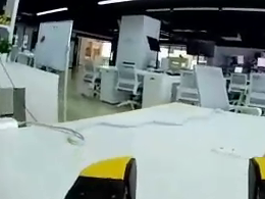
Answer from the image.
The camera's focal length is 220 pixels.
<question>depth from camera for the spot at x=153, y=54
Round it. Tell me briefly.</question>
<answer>Its depth is about 16 feet.</answer>
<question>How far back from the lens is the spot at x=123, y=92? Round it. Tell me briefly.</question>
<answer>I'd estimate 15 feet.</answer>
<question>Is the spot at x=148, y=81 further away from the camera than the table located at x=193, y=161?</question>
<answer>yes</answer>
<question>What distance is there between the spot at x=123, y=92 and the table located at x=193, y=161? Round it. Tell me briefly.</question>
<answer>It's about 13 feet.</answer>
